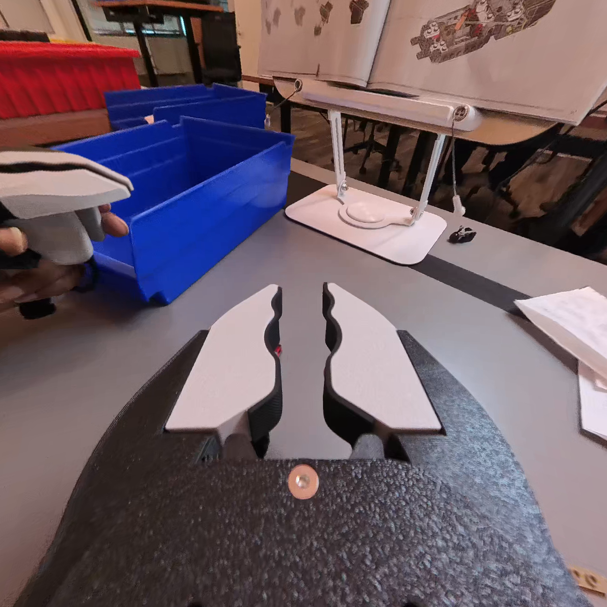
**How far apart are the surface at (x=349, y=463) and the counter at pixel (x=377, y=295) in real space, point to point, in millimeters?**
About 253 mm.

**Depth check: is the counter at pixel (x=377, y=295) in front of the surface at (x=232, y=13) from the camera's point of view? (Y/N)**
Y

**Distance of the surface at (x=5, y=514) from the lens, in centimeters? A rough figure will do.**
The camera is 15 cm from the surface at (x=5, y=514).

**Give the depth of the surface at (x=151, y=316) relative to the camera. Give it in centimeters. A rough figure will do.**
Roughly 26 cm.

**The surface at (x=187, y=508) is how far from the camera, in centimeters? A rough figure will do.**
I'd estimate 5 cm.

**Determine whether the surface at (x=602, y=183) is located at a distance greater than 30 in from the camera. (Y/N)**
N

